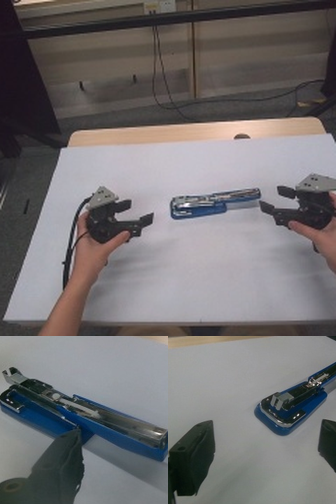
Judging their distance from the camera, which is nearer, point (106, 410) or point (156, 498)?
point (156, 498)

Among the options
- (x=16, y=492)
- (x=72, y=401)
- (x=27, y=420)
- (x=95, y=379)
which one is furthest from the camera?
(x=95, y=379)

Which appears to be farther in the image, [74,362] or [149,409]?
[74,362]

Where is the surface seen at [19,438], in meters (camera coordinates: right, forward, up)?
(-0.066, 0.237, -0.020)

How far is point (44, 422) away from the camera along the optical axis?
231mm

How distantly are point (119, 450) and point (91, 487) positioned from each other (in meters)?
0.045

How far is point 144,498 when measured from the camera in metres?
0.157

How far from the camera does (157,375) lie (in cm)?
28.1

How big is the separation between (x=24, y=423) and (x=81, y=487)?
11.2 centimetres

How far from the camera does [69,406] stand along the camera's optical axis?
0.210 metres

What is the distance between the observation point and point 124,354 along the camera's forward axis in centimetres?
33.9

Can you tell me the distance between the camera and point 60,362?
354mm

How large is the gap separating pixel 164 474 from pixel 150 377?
0.155 metres

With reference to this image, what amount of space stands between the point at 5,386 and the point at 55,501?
0.280 metres

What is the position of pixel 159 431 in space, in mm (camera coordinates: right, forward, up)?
(57, 152, -9)

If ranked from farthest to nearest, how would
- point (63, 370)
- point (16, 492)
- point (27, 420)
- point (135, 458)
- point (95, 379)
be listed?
1. point (63, 370)
2. point (95, 379)
3. point (27, 420)
4. point (135, 458)
5. point (16, 492)

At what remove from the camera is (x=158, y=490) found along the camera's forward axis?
15.8 cm

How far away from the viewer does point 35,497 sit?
0.071 metres

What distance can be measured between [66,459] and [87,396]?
7.85 inches

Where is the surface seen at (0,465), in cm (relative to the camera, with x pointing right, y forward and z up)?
(-7.7, 21.3, -4.3)

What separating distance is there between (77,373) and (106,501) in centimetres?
20.7

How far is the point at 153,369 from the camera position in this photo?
0.294m

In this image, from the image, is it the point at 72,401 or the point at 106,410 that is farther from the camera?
the point at 72,401
